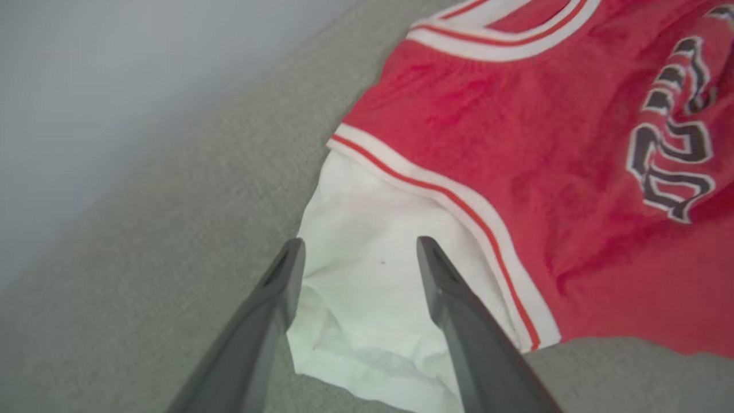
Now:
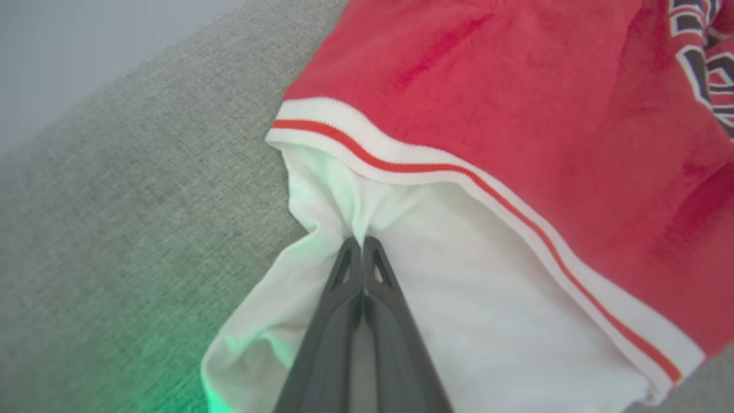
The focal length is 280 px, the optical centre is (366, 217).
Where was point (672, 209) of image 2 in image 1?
[589, 239]
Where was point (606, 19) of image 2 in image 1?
[589, 75]
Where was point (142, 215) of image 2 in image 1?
[251, 205]
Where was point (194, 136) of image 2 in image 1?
[278, 159]
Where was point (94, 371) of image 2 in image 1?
[228, 282]
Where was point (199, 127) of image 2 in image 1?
[281, 153]
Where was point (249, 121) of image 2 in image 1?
[309, 152]
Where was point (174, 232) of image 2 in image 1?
[267, 217]
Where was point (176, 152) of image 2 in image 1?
[269, 169]
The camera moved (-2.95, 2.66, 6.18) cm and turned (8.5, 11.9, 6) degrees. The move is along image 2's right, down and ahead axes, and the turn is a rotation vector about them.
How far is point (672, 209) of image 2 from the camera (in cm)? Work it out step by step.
Same point in image 1: (589, 239)
Lens distortion: too large to triangulate
Estimated depth: about 10.0 cm
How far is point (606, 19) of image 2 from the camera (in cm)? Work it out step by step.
Same point in image 1: (589, 75)
Lens distortion: too large to triangulate
Estimated depth: about 12.3 cm
